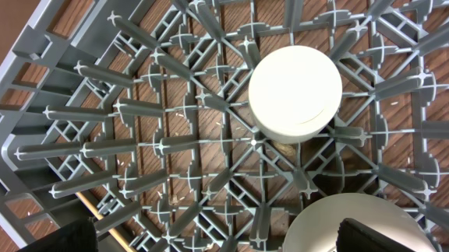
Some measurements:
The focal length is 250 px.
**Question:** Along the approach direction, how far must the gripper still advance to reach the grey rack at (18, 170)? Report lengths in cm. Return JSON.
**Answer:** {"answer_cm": 17.7}

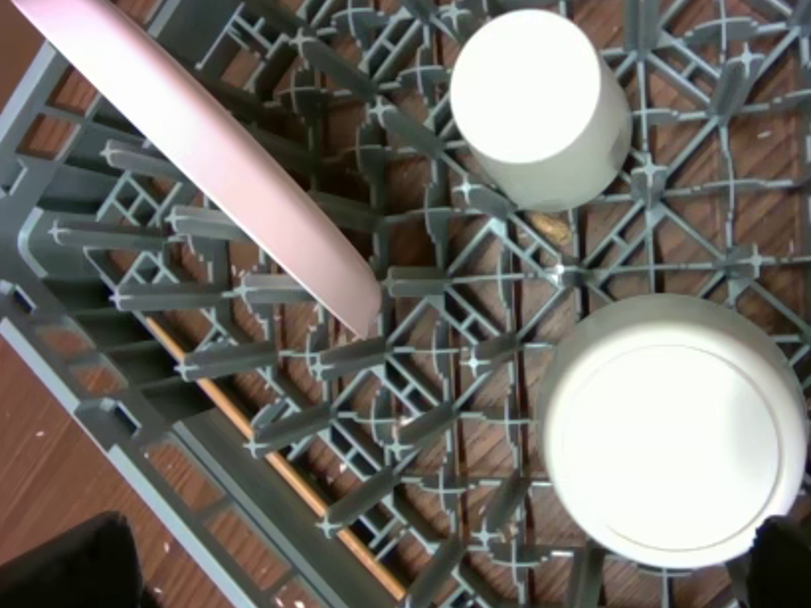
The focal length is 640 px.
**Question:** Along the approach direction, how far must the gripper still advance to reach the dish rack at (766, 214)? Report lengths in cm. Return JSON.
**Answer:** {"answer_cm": 24.1}

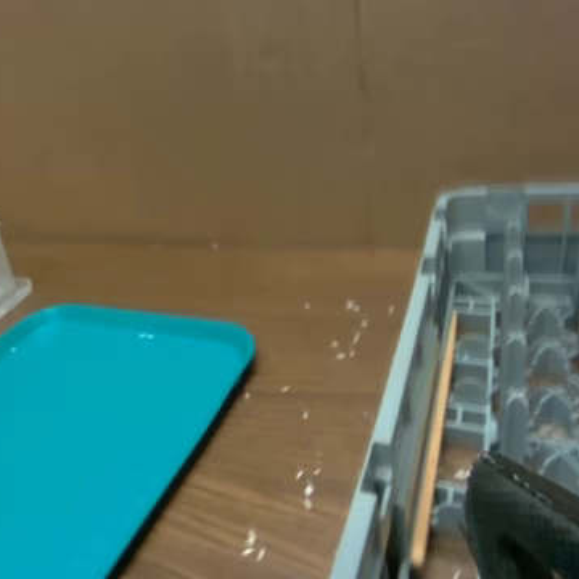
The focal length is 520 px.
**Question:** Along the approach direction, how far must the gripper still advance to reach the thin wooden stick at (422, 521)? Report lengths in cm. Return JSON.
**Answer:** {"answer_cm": 13.2}

